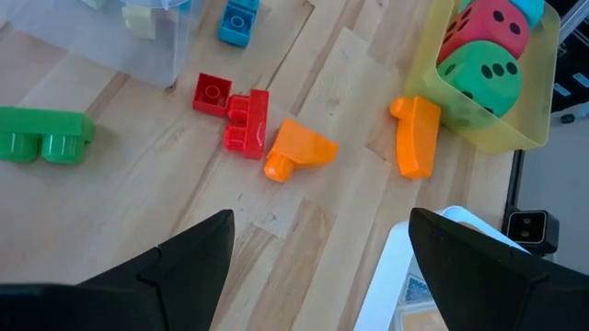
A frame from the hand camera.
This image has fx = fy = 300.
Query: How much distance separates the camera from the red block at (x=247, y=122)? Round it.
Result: 28 cm
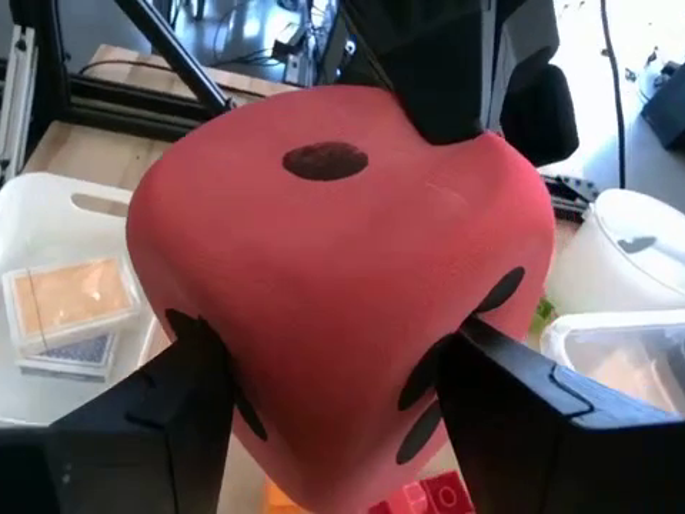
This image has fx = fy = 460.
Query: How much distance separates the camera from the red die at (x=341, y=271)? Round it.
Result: 8 cm
